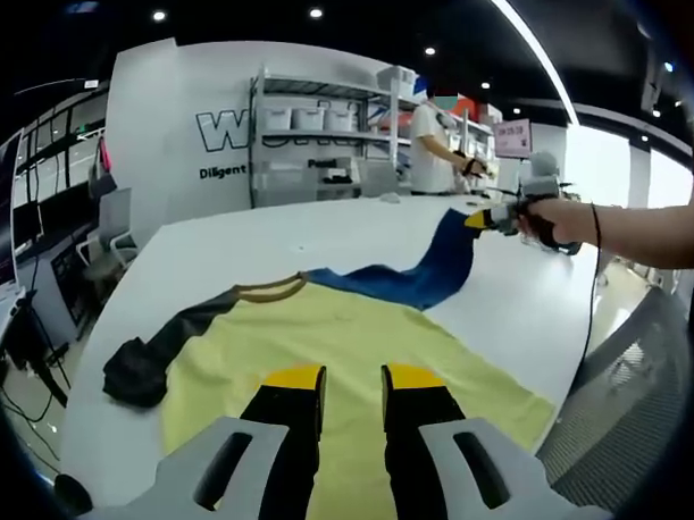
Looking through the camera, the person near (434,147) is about 1.39 m away.
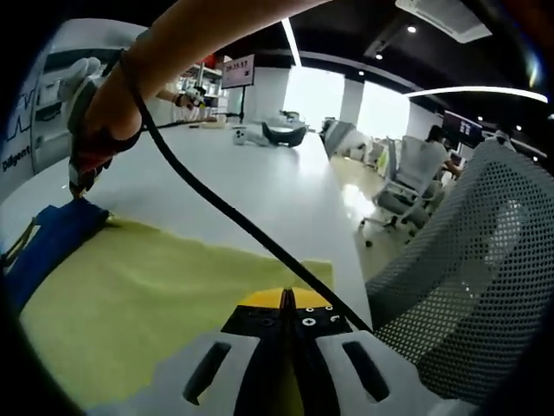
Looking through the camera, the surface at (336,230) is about 0.21 m away.
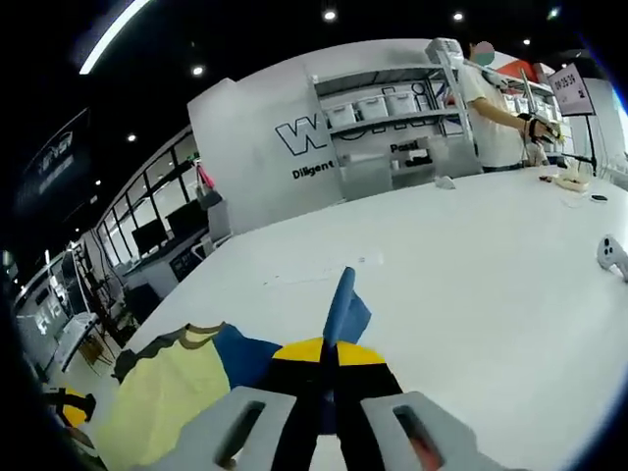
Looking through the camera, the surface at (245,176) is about 2.49 m away.
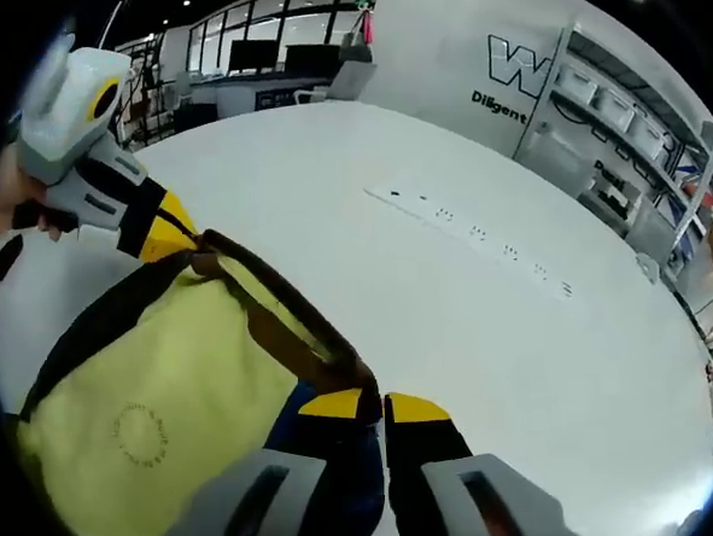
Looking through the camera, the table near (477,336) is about 0.16 m away.
